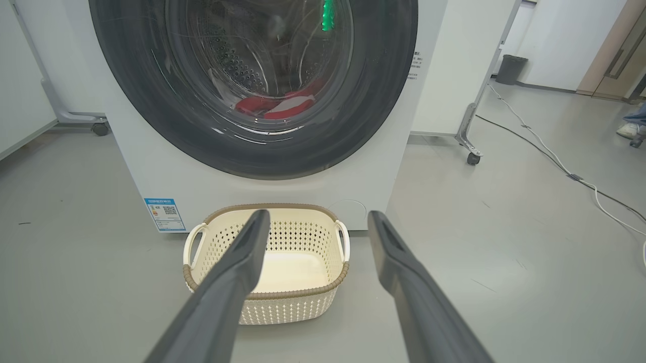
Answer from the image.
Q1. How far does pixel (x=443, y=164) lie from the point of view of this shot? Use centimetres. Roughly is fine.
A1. 113 cm.

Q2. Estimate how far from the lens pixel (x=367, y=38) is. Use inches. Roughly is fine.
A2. 15 in.

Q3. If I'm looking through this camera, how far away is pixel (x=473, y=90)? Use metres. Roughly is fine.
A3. 1.09 m.

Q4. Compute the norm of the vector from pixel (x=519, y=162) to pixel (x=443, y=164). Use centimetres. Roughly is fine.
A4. 46 cm.

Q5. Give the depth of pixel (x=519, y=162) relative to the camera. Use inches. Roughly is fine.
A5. 49 in.

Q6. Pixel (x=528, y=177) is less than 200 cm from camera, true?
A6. Yep.

